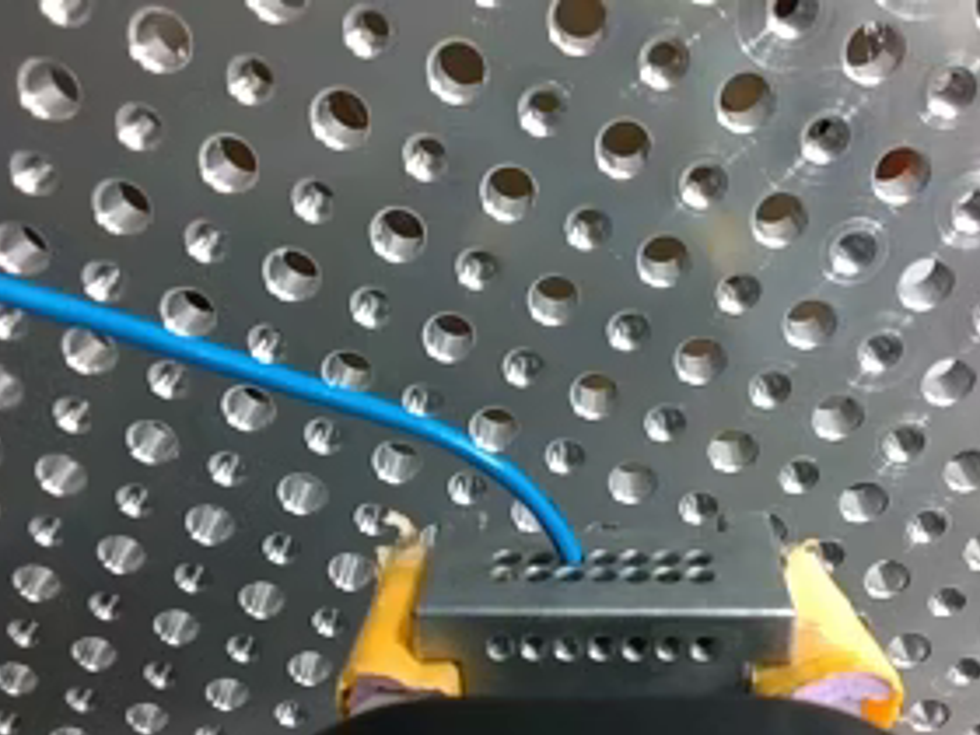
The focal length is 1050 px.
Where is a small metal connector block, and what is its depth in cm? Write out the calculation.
Position in the image: (649, 621)
Edge pixels: (417, 623), (787, 603)
Apparent span = sqrt((787 - 417)**2 + (623 - 603)**2) = 371 px
Physical span ~ 3.9 cm
Distance from the camera = focal length * physical span / apparent span = 1050 * 3.9 / 371 = 11.0 cm
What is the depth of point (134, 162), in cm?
16.9
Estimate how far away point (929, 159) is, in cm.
17.0
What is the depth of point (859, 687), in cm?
11.3
